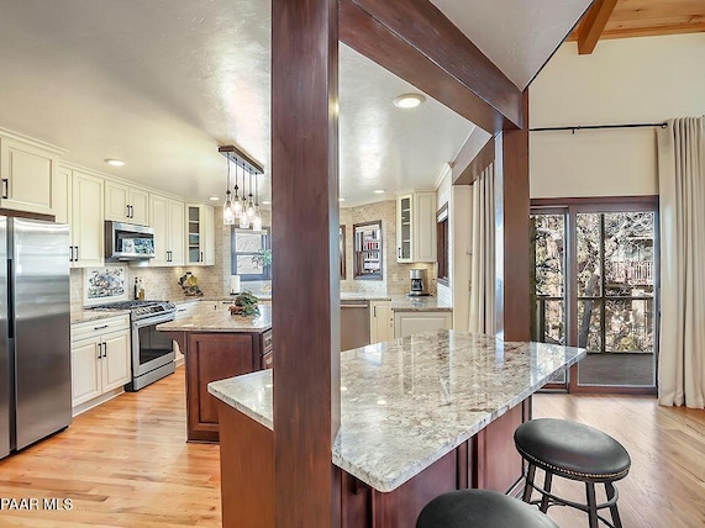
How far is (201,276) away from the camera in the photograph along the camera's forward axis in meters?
6.13

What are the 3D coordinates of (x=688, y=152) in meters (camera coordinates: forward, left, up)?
(3.57, -3.10, 1.03)

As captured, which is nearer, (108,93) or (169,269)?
(108,93)

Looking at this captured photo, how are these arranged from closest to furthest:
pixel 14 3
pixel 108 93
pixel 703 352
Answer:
1. pixel 14 3
2. pixel 108 93
3. pixel 703 352

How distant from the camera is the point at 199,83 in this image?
202 centimetres

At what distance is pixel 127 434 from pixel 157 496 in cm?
106

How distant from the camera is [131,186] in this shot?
4515mm

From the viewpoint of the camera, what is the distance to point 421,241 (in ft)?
16.9

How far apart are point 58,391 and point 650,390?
17.8ft

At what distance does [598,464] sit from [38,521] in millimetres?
2724

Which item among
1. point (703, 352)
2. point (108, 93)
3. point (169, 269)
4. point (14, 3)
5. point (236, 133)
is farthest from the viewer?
point (169, 269)

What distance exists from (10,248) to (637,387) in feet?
18.4

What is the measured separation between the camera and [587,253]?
3.95 m

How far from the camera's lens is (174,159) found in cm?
350

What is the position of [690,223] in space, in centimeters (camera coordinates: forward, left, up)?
(353, -309, 37)

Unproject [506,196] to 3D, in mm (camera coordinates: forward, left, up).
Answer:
(2335, -943, 412)

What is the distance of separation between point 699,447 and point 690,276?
1.53 metres

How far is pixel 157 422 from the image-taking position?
3.27 meters

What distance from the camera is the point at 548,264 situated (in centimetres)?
402

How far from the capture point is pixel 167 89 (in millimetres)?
2084

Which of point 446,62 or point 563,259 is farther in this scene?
point 563,259

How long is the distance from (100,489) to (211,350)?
3.46ft

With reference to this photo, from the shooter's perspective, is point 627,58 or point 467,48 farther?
point 627,58
